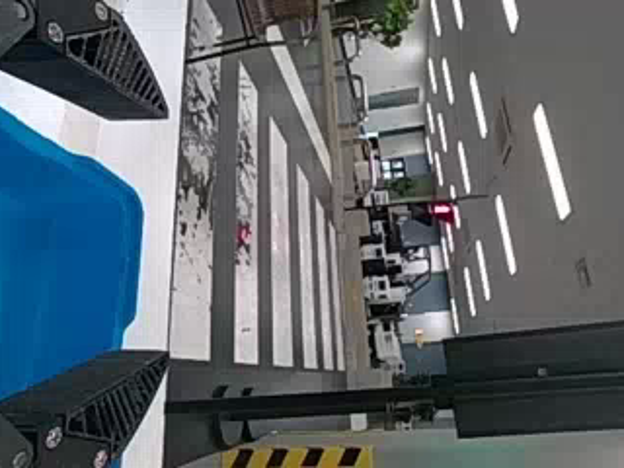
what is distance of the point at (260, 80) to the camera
12.1 feet
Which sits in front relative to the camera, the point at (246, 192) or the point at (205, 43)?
the point at (205, 43)
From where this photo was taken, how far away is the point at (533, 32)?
13.3 feet
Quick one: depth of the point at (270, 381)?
10.1 feet
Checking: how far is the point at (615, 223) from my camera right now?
9.9 feet
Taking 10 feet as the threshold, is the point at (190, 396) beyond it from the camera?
nope
